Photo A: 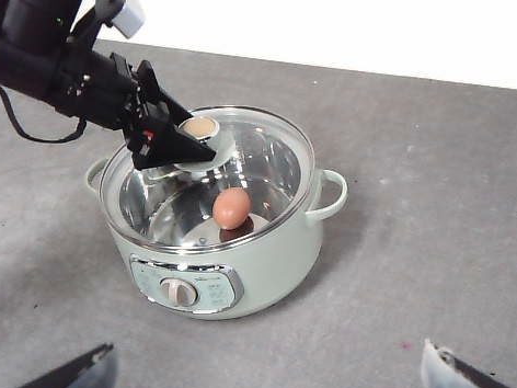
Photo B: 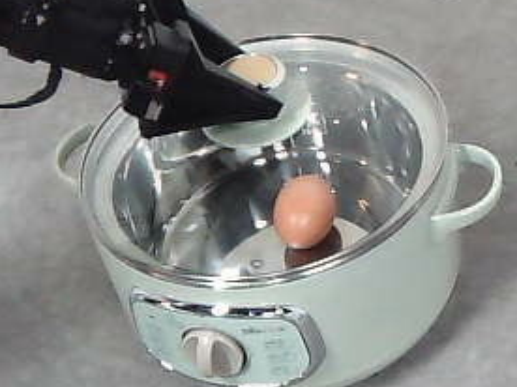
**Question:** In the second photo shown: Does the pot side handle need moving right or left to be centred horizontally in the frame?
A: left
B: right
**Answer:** A

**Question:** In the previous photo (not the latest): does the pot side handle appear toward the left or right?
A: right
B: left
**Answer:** B

